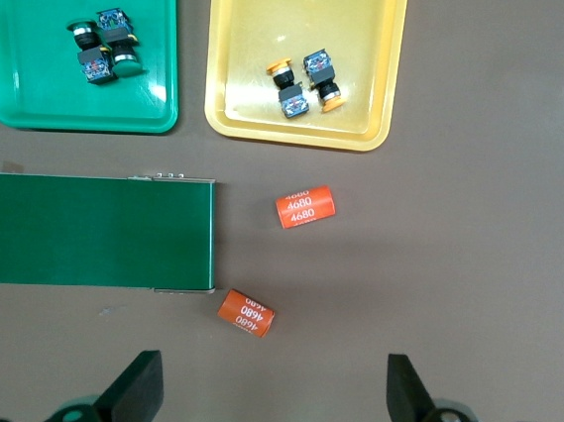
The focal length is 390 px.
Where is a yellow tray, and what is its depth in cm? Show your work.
Position in the image: (361, 45)
Opposite edges: (207, 56), (398, 68)
Size in the image = sqrt((398 - 207)^2 + (68 - 56)^2) = 191 px
Real size: about 26.7 cm
Depth = focal length * real size / size in the image = 390 * 26.7 / 191 = 54.5 cm
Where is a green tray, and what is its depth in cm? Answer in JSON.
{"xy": [45, 94], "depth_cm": 54.7}
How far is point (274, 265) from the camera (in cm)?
61.1
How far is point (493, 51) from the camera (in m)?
0.57
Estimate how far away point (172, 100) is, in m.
0.54
